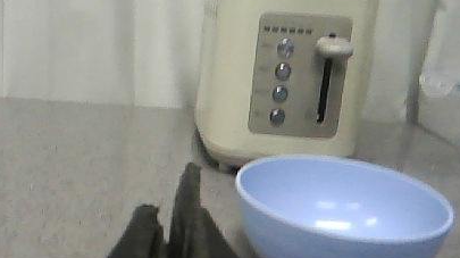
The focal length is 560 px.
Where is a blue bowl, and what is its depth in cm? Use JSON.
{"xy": [345, 223], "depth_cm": 41.0}
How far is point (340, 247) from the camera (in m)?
0.30
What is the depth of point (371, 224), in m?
0.40
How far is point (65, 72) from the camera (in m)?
0.78
